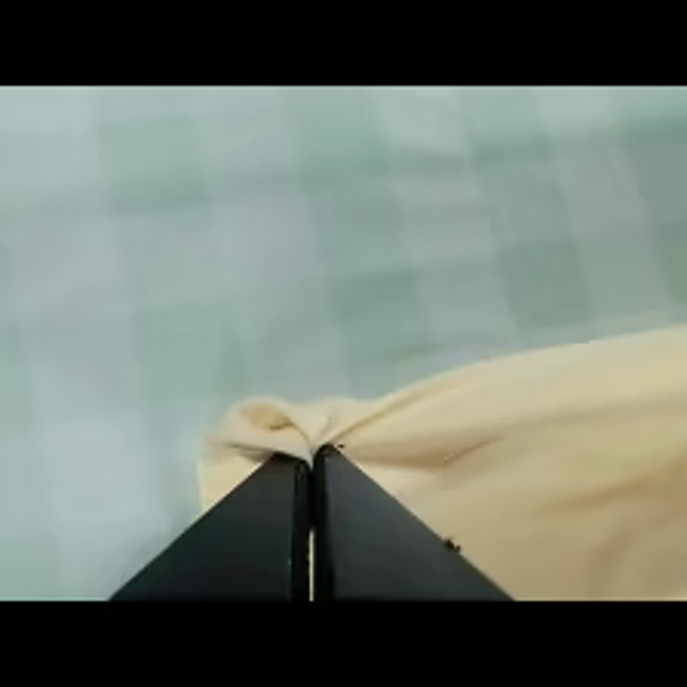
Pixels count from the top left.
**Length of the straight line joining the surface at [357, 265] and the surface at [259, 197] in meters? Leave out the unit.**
0.048

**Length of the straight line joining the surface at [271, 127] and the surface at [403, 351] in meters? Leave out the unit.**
0.105

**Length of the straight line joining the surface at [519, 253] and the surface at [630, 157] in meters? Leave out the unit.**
0.075

